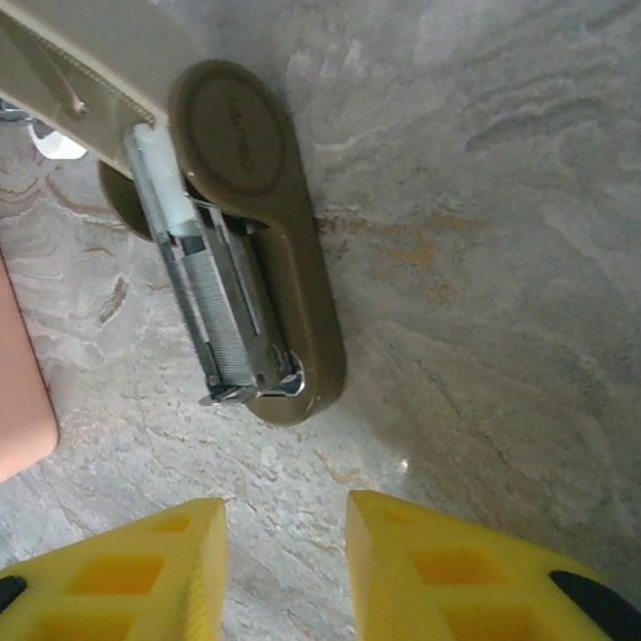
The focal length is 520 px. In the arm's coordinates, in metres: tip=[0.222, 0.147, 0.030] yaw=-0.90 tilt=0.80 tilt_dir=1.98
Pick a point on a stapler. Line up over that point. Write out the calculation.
Stapler: at (253, 267)
Where the gripper would land: (349, 478)
Error right in the image ~ -0.010 m
Error up in the image ~ 0.044 m
Image right, in the arm's axes = (cos(yaw), sin(yaw)) = (cos(-0.90), sin(-0.90)) = (0.622, -0.783)
Image up, in the arm's axes = (-sin(yaw), cos(yaw)) = (0.783, 0.622)
Move = error right * image right + error up * image up = -0.010 * (0.622, -0.783) + 0.044 * (0.783, 0.622) = (0.028, 0.035) m
New position = tip + move = (0.222, 0.147) + (0.028, 0.035) = (0.250, 0.182) m
Length of the move = sqrt(0.028**2 + 0.035**2) = 0.045 m
Lined up before the move (within 0.02 m)? 0.045 >= 0.02, so no
